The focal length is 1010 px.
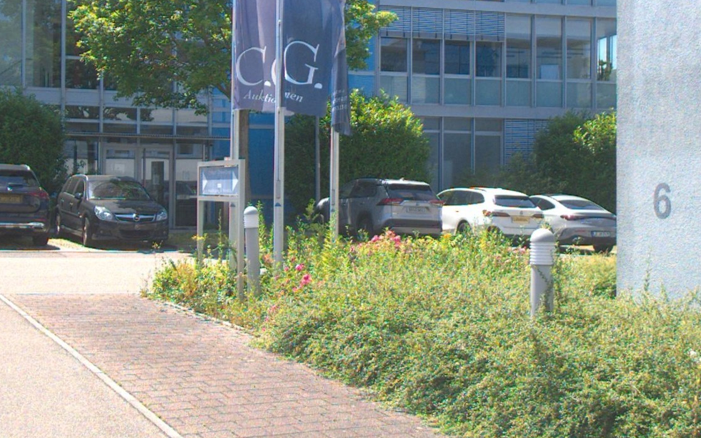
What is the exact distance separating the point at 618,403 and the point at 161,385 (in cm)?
329

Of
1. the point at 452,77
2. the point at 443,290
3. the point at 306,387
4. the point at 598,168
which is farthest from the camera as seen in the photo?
the point at 452,77

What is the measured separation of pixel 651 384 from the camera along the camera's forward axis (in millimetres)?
5424

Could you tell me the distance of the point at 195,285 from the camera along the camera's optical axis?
1189 centimetres

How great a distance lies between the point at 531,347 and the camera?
5798 millimetres

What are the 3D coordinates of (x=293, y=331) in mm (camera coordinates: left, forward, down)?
(502, 8961, 948)

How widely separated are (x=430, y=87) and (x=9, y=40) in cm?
1438

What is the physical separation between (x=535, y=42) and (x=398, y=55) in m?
6.34

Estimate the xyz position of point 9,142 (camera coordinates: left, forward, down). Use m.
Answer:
(8.82, 25.53, -1.87)

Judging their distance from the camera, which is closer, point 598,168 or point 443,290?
point 443,290

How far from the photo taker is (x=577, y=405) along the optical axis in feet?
18.4

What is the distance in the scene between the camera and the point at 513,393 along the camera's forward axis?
6196 mm

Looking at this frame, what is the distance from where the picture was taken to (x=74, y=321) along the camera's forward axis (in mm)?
10488

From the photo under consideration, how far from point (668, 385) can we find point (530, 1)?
33.0 metres

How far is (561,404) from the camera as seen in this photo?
222 inches

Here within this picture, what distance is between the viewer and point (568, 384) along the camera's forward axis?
18.6ft

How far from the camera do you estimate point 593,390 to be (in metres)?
5.44

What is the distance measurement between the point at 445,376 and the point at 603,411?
1.53 m

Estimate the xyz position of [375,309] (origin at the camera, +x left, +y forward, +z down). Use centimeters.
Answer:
(-18, 778, 66)

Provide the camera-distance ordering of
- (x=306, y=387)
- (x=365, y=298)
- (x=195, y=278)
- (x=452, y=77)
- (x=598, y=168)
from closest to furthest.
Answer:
(x=306, y=387), (x=365, y=298), (x=195, y=278), (x=598, y=168), (x=452, y=77)

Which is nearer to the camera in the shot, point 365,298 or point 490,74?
point 365,298

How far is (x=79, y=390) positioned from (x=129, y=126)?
29884 mm

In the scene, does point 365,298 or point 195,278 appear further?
point 195,278
